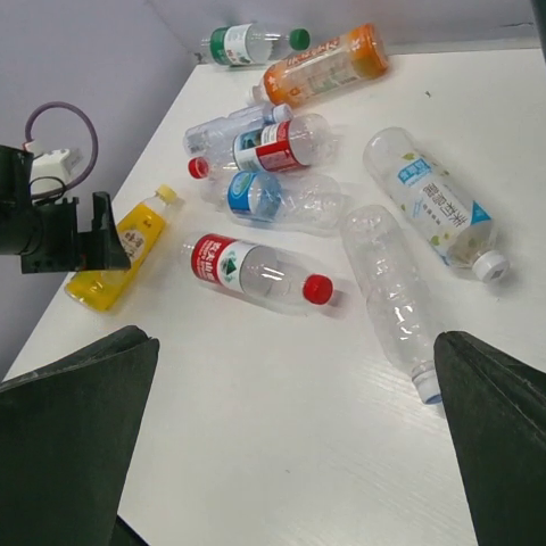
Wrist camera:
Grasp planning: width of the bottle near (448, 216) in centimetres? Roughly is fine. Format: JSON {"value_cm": 6}
